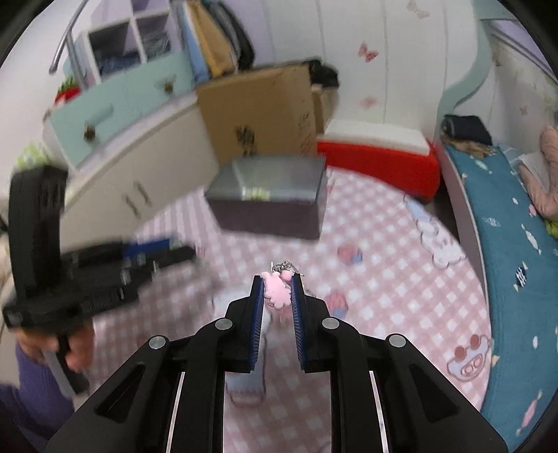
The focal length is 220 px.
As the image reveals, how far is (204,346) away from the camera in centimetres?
6.1

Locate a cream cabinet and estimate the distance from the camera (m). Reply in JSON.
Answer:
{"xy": [140, 167], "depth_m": 0.698}

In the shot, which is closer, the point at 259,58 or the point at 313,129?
the point at 313,129

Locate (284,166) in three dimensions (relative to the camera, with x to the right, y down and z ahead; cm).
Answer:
(1.4, -9.6, 30.5)

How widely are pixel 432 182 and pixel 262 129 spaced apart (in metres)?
1.033

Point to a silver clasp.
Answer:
[286, 267]

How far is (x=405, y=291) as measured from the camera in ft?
0.660

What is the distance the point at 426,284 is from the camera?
199mm

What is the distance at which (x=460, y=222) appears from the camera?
70.1cm

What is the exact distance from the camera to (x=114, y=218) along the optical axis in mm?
642

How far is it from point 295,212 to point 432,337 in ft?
0.681

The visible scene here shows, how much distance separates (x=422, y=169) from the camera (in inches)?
39.49

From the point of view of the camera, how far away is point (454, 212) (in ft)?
2.540

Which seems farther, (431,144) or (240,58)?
(431,144)

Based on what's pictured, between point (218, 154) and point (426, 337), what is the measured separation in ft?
3.730

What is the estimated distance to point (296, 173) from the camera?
308 millimetres

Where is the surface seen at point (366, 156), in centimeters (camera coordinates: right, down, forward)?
(52.7, -43.7, 112.1)

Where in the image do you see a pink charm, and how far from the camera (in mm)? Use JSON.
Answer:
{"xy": [277, 294], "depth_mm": 128}

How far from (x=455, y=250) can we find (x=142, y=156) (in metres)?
0.959

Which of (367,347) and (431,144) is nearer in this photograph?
(367,347)
